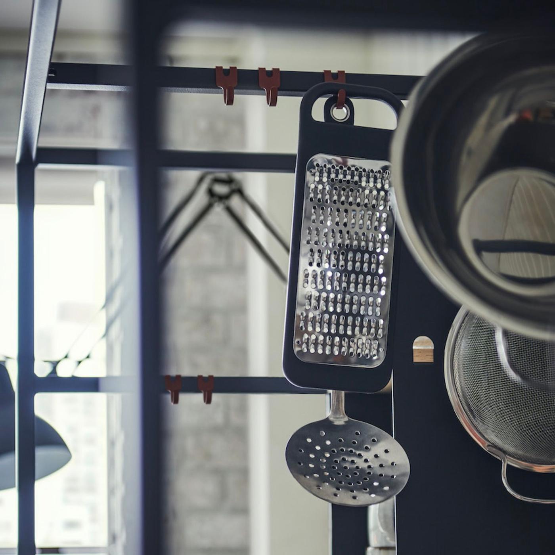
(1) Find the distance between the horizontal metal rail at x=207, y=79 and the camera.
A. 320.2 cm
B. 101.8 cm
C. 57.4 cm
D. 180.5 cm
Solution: B. 101.8 cm
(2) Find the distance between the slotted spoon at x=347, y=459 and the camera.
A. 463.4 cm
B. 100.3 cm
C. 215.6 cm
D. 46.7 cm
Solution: B. 100.3 cm
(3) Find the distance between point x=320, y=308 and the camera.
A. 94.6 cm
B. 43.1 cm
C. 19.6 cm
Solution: A. 94.6 cm
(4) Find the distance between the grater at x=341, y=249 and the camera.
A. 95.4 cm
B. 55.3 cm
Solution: A. 95.4 cm
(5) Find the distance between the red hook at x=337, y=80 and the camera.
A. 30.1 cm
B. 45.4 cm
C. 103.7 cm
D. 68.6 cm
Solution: C. 103.7 cm
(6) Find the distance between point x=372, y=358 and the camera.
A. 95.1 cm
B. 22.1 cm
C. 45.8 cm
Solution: A. 95.1 cm
